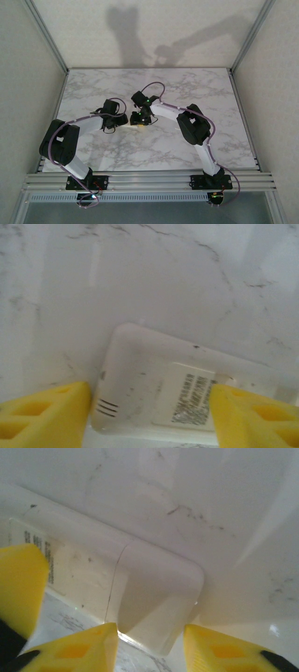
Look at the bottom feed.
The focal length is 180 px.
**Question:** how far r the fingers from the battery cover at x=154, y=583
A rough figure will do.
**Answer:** ~3 cm.

